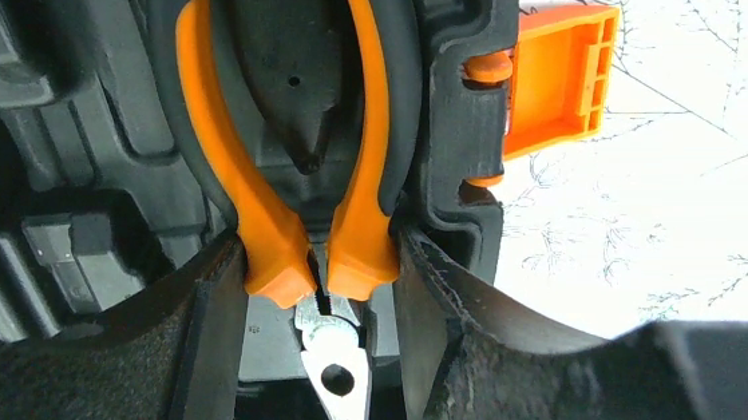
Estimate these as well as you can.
**Question:** Which way is the pliers at pixel (285, 266) from the fingertips, left or right, and how far?
**Answer:** 0.9 centimeters left

**Question:** how much do we shift the wrist sideways to center the fingers on the tool case at pixel (47, 197)
**Answer:** 8.4 centimeters left

**Question:** how far forward must the claw go to be level with the tool case at pixel (47, 197)
**Answer:** about 1.3 centimeters

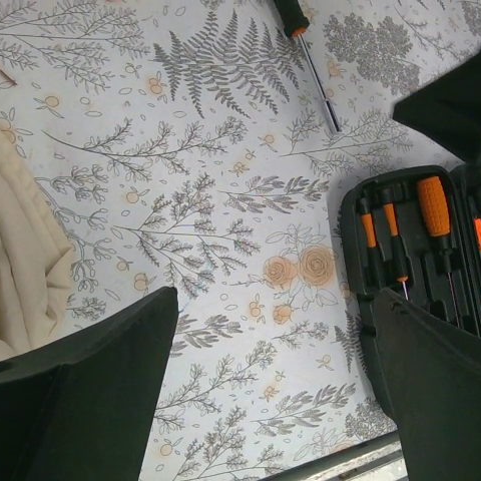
**Question:** Which way is the small screwdriver at pixel (400, 263) from the fingertips, left or right, and how far?
**Answer:** 11.9 centimeters right

**Question:** how much do we shift the wrist sideways to center the fingers on the large screwdriver at pixel (296, 22)
**Answer:** 1.6 centimeters right

**Question:** how far forward must the claw go to be level with the large screwdriver at pixel (296, 22)
**Answer:** about 31.0 centimeters

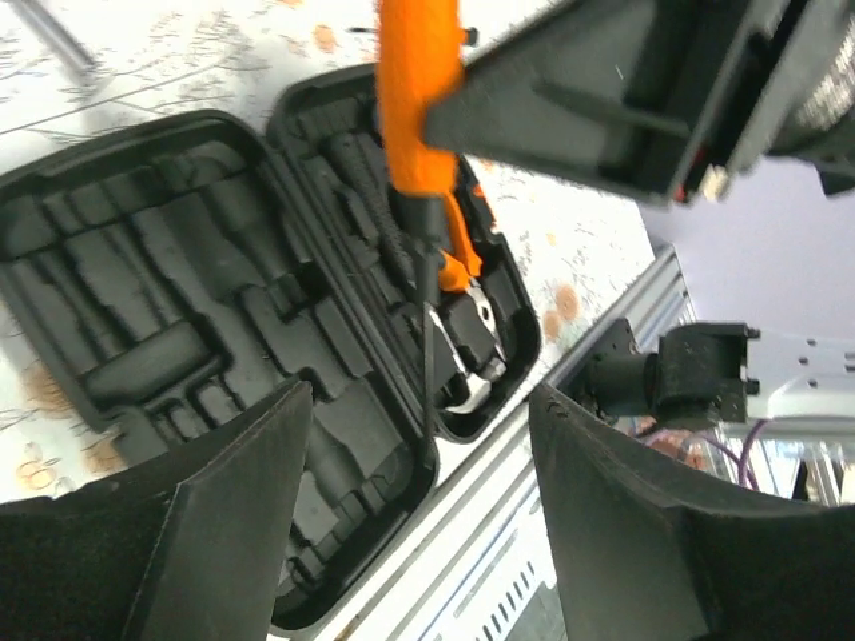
**Question:** Which way is the case at pixel (194, 266) from the fingertips, left or right, and how far?
**Answer:** 11.3 centimeters left

**Question:** how much do we shift the wrist sideways to center the fingers on the orange-handled screwdriver at pixel (420, 67)
**Answer:** 0.1 centimeters right

**Question:** how far forward must the claw go to be level with the case at pixel (194, 266)
**Answer:** about 10.6 centimeters

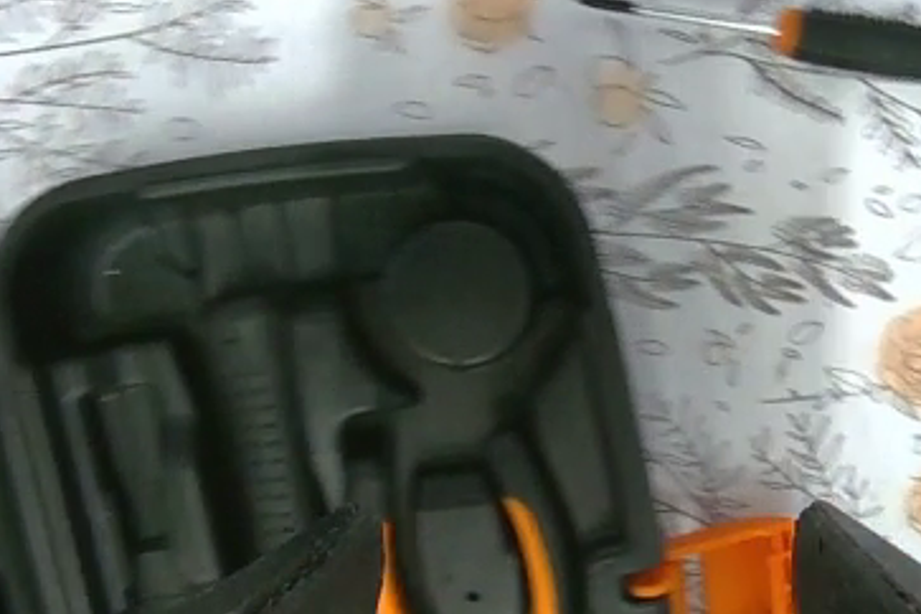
**Question:** Which way is the small screwdriver at pixel (818, 36) from the fingertips, left or right, and how far?
**Answer:** 5.4 centimeters right

**Question:** how much do we shift the wrist sideways to center the fingers on the tool case at pixel (209, 351)
**Answer:** 9.1 centimeters left

**Question:** how far forward must the claw go to be level with the small screwdriver at pixel (818, 36)
**Answer:** about 13.3 centimeters

